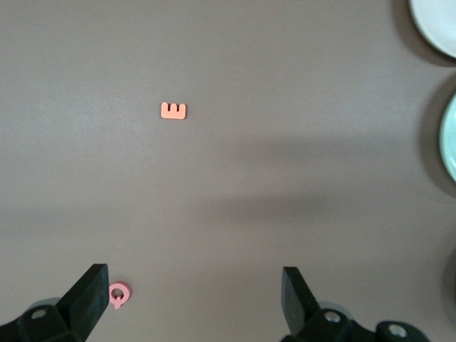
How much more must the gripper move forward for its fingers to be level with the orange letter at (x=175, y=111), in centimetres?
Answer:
In the gripper's forward direction, the gap from the tips to the orange letter at (x=175, y=111) measures 23.6 cm.
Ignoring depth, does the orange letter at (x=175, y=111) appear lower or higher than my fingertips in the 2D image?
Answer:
In the 2D image, the orange letter at (x=175, y=111) appears higher than the fingertips.
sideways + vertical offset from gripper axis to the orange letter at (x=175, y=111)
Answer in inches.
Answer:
In the gripper's frame, pointing the fingers straight at the orange letter at (x=175, y=111) calls for a shift of 1.7 in to the left and 4.6 in up.
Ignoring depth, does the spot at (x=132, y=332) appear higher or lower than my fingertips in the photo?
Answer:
The spot at (x=132, y=332) is lower in the photo.
